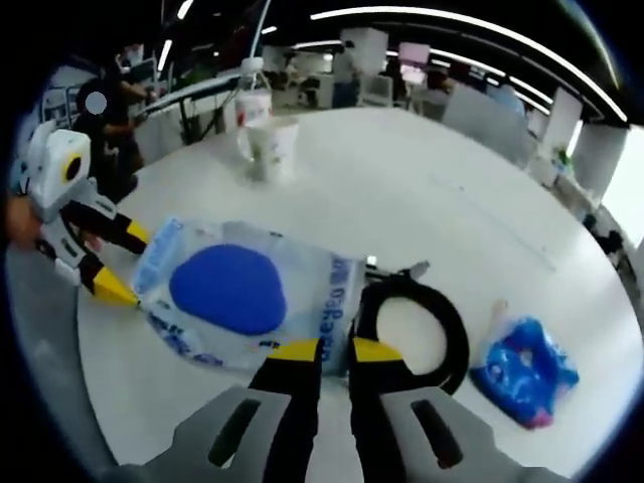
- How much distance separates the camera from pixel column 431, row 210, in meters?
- Pixel column 431, row 210 is at a depth of 0.265 m.
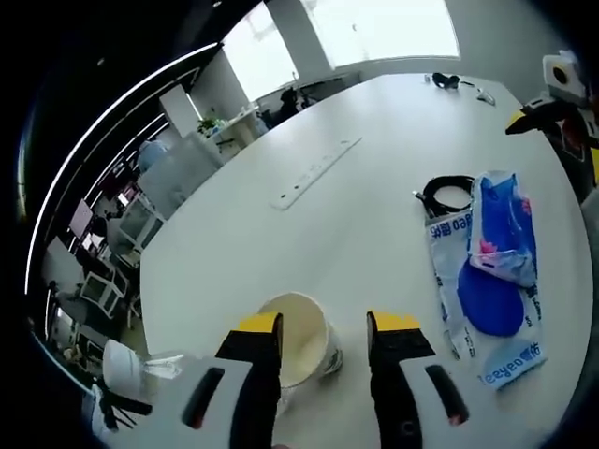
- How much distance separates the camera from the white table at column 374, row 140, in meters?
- The white table at column 374, row 140 is at a depth of 0.442 m.
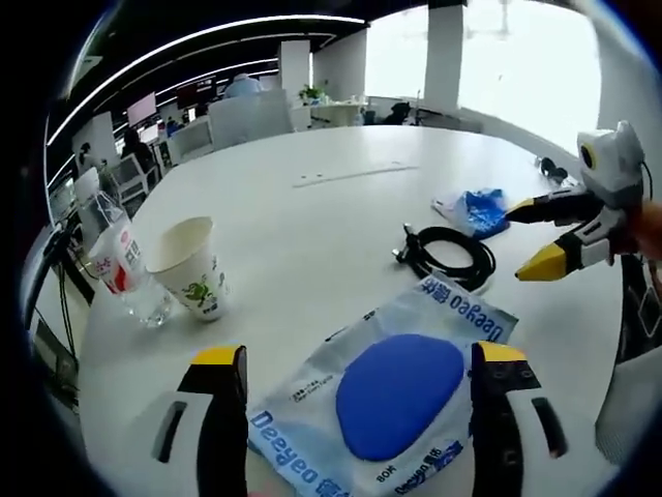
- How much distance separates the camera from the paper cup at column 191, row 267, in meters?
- The paper cup at column 191, row 267 is at a depth of 0.135 m.
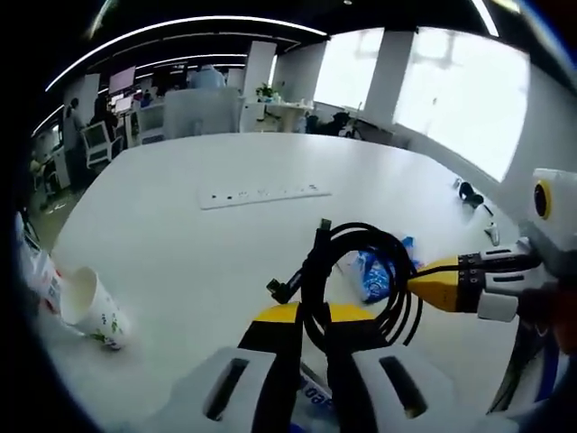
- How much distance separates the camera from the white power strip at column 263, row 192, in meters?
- The white power strip at column 263, row 192 is at a depth of 0.402 m.
